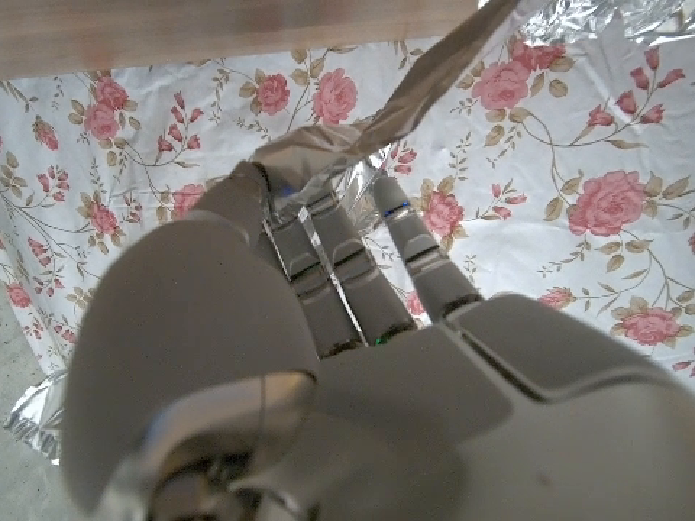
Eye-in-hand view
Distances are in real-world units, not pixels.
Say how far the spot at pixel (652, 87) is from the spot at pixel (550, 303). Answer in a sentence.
The distance separating the spot at pixel (652, 87) and the spot at pixel (550, 303) is roughly 0.264 m.
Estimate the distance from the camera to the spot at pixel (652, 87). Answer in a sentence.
In camera coordinates, the spot at pixel (652, 87) has a depth of 0.437 m.
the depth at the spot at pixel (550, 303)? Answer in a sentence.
In this image, the depth of the spot at pixel (550, 303) is roughly 0.530 m.
